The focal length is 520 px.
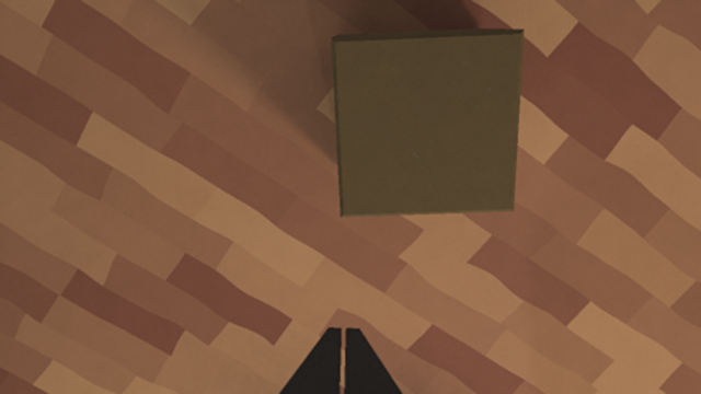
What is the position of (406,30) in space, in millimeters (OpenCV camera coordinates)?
(22, -66, 207)

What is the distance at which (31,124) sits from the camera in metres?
0.221

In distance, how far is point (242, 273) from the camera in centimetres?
24.1

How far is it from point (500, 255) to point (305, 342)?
0.329 ft

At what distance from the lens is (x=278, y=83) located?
21.4cm

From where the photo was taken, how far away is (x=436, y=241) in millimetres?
235

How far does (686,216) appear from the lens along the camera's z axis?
0.753ft

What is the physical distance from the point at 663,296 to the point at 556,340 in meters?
0.052

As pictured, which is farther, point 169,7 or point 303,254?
point 303,254

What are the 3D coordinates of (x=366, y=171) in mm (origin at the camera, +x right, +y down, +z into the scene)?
(5, -8, 166)

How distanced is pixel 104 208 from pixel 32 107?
5.0 centimetres

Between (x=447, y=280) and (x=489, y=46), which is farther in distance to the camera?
(x=447, y=280)

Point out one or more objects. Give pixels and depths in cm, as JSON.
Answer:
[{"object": "block", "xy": [427, 120], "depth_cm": 16.1}]

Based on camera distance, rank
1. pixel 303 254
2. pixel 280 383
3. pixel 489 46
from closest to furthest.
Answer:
pixel 489 46
pixel 303 254
pixel 280 383

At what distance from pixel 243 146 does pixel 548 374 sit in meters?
0.182

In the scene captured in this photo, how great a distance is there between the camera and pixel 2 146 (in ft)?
0.735

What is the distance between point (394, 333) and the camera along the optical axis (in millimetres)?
250

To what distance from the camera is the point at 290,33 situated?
20.8 centimetres
